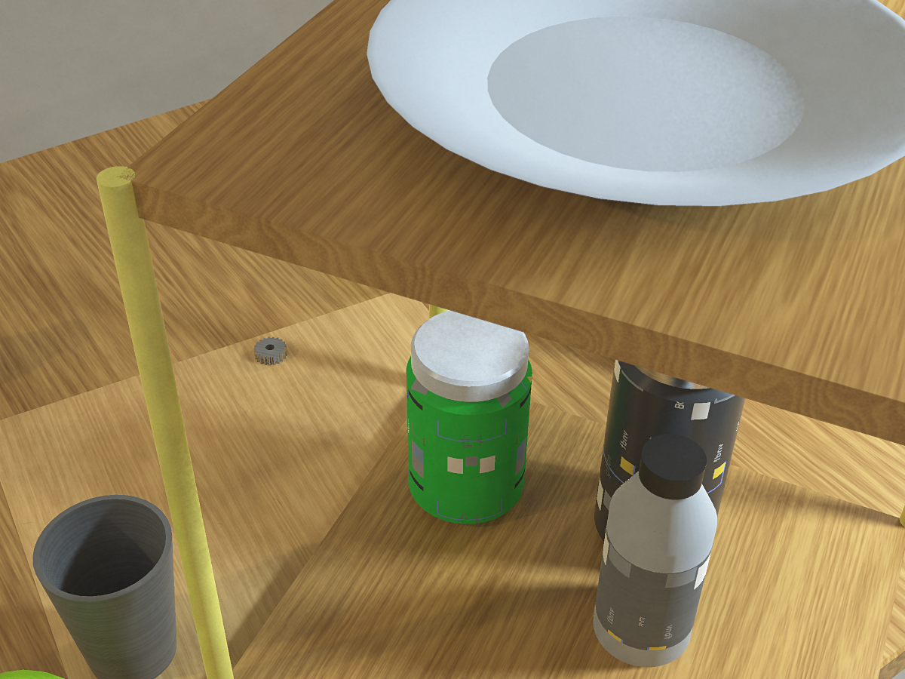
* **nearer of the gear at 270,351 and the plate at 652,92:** The plate
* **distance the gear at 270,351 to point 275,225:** 0.435 meters
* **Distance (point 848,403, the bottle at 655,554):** 0.241 meters
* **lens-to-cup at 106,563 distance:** 0.624 meters
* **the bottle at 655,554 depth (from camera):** 0.555 meters
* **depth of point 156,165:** 0.407 meters
